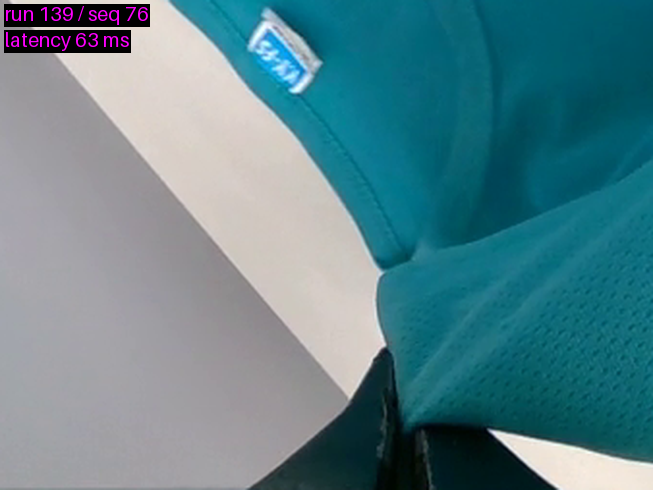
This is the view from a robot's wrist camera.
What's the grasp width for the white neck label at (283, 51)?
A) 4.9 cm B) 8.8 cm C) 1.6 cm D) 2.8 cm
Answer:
D
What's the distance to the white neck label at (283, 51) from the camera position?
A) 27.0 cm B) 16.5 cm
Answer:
A
